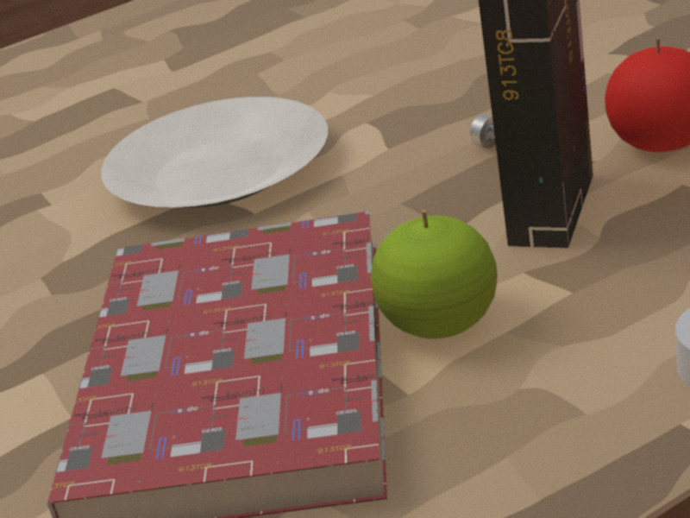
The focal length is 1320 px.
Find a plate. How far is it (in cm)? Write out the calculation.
Position in the image: (215, 152)
Edges: (102, 181), (327, 125)
Size in pixels = √((327 − 102)² + (181 − 125)²) = 232 px
Actual size ≈ 16.6 cm
Distance = focal length × actual size / size in pixels = 1320 × 16.6 / 232 = 94.4 cm
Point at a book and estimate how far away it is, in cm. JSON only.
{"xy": [231, 379], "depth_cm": 70.2}
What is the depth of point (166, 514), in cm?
64.8
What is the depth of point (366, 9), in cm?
119.9
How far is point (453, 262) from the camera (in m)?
0.71
